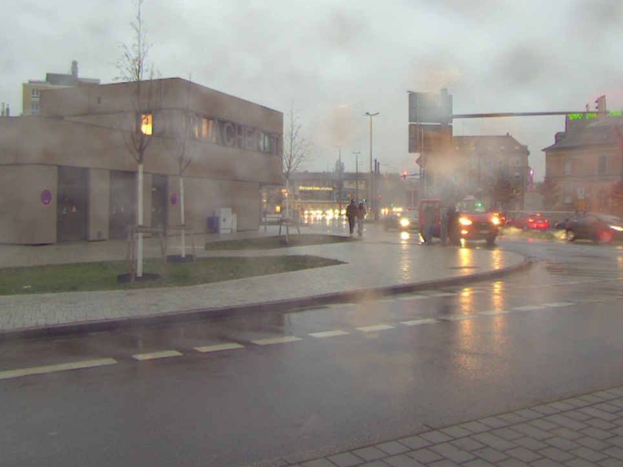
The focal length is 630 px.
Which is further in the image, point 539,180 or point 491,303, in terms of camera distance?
point 539,180

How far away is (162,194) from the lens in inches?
1188

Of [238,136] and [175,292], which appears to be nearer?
[175,292]

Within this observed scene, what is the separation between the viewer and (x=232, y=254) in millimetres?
19184

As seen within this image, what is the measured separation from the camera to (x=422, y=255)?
58.0 feet

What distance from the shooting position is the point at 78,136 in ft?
79.5

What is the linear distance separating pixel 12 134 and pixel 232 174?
15.4 meters

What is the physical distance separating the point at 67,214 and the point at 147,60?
509 inches

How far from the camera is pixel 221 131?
35.1 metres

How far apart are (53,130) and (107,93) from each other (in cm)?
970

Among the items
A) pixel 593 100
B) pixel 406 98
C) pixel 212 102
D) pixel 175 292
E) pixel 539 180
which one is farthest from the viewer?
pixel 539 180

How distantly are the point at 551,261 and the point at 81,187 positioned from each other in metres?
48.2

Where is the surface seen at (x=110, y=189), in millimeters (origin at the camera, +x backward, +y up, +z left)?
(-27008, 1842, 8747)

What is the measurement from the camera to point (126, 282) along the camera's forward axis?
11648 millimetres

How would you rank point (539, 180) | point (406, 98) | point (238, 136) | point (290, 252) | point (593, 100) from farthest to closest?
point (539, 180), point (238, 136), point (593, 100), point (406, 98), point (290, 252)

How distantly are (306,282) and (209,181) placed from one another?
23.5m

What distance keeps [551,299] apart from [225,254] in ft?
37.4

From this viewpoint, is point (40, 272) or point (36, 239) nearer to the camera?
point (40, 272)

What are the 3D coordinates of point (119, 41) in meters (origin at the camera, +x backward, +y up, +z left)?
(-13.06, 3.92, 4.10)

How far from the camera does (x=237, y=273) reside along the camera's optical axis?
44.7ft

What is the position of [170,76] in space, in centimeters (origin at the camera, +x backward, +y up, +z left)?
(-3062, 743, 702)

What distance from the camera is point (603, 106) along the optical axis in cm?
2861

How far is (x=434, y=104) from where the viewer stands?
26.3m
